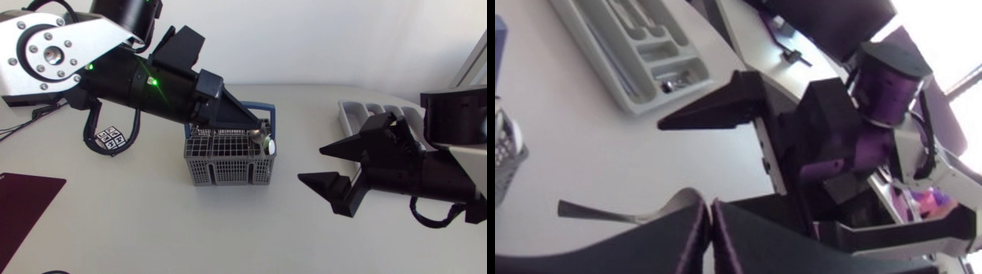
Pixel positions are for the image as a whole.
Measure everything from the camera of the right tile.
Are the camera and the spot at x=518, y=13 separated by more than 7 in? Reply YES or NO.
YES
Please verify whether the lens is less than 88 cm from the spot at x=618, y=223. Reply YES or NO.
YES
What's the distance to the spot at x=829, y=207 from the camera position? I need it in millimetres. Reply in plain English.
In this image, the depth of the spot at x=829, y=207 is roughly 2369 mm.
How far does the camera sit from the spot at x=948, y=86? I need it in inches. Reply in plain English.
The estimated depth of the spot at x=948, y=86 from the camera is 83.9 in.
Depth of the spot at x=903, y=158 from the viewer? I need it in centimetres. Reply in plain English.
The range from the camera to the spot at x=903, y=158 is 28.0 cm.
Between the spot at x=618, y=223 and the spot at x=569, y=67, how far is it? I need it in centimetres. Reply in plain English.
Straight-line distance, the spot at x=569, y=67 to the spot at x=618, y=223: 26.3 cm.
